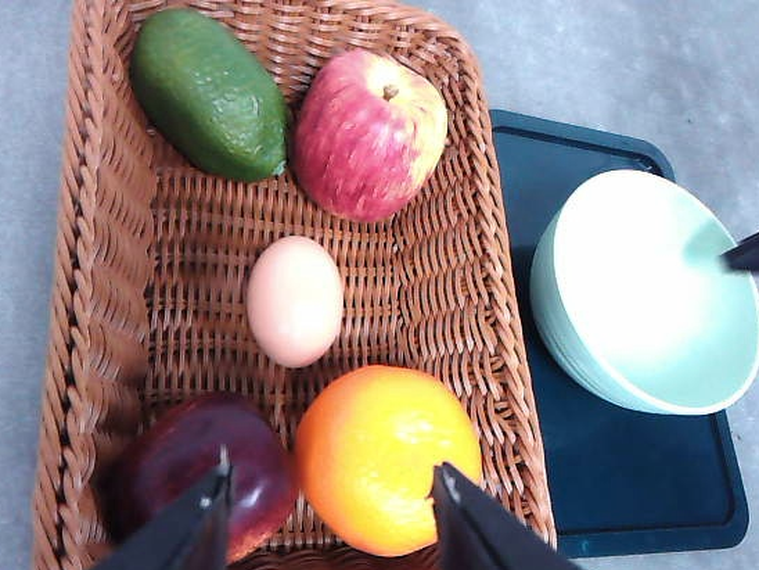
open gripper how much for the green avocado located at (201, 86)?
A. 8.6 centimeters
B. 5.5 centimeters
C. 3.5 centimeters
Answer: B. 5.5 centimeters
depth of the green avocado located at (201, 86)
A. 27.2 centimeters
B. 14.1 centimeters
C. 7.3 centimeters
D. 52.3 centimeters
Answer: A. 27.2 centimeters
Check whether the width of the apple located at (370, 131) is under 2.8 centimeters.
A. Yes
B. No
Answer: B. No
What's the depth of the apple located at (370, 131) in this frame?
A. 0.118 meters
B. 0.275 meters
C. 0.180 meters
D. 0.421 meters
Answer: B. 0.275 meters
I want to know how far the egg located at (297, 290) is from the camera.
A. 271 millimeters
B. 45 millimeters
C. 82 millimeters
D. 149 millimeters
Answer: A. 271 millimeters
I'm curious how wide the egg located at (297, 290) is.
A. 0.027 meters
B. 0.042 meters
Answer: B. 0.042 meters
